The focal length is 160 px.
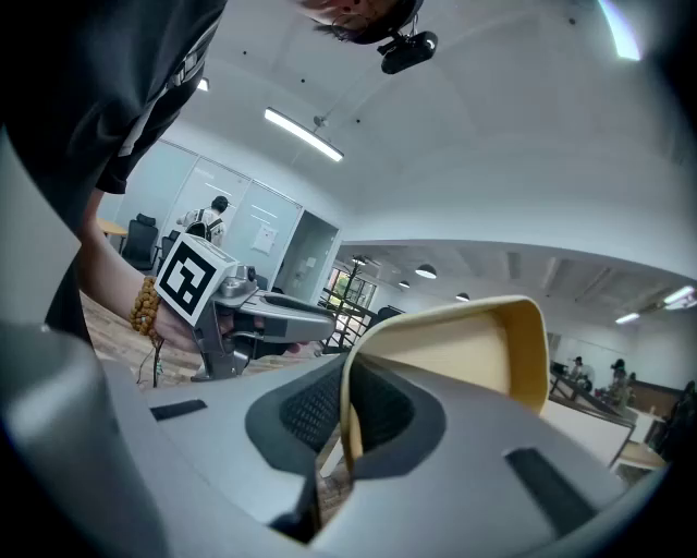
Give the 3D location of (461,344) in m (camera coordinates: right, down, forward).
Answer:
(0.094, 0.059, 0.116)

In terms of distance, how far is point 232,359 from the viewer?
145 mm

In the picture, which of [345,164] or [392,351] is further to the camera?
[345,164]

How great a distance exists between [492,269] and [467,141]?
12.720 ft

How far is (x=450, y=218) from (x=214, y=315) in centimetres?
221.6

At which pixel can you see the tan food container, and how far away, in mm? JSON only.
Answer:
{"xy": [467, 349], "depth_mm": 116}

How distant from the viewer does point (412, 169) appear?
97.92 inches

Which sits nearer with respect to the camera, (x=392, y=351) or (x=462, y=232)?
(x=392, y=351)

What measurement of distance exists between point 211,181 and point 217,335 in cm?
323.5

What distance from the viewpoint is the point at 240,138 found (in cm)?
201.5

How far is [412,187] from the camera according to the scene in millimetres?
2384

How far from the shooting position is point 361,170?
2.967 metres

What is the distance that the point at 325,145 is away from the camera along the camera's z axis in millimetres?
1626

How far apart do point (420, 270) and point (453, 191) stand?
1.926m

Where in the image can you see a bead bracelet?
[143,306]

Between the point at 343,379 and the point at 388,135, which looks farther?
the point at 388,135

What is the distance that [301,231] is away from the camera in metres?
3.650

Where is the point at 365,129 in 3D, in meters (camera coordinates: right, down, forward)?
(0.247, -2.334, 2.106)

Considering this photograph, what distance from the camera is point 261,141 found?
221.3 centimetres
